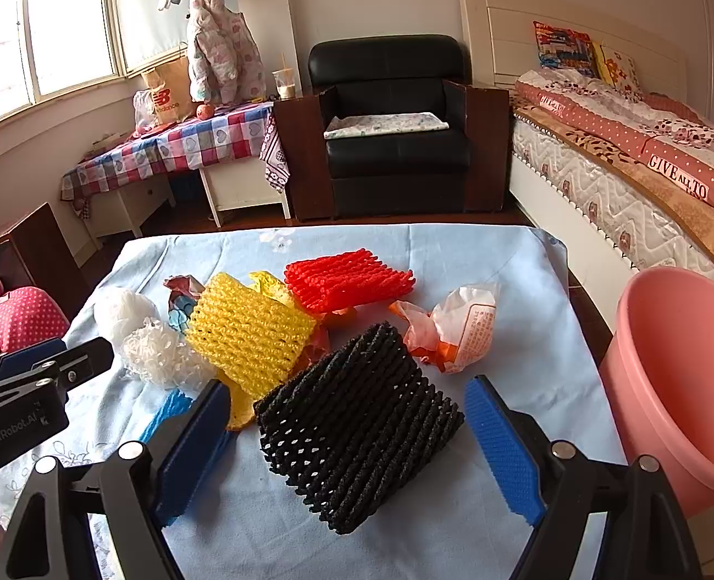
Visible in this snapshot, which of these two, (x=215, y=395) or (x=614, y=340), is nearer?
(x=215, y=395)

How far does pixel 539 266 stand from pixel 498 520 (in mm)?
222

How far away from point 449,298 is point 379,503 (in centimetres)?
13.5

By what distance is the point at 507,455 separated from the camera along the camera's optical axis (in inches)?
3.09

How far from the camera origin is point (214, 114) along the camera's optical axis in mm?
1298

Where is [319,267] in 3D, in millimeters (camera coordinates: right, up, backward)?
(-29, 17, -258)

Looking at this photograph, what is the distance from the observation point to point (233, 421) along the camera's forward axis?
0.650ft

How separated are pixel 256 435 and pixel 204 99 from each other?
1639mm

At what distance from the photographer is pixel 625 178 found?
1.812ft

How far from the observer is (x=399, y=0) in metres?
1.34

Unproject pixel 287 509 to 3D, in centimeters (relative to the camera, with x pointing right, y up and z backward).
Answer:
(-3.8, -12.2, -15.7)

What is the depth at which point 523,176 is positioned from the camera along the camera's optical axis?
1148 mm

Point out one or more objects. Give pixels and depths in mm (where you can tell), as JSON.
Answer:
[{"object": "bucket", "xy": [697, 382]}, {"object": "crumpled wrapper", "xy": [461, 327], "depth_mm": 204}]

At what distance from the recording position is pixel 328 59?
144.3 cm

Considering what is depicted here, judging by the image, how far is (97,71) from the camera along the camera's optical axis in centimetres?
140.3

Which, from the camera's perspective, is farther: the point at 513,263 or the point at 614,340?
the point at 513,263

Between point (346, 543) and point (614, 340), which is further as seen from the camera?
point (614, 340)

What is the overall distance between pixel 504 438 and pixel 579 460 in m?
0.02
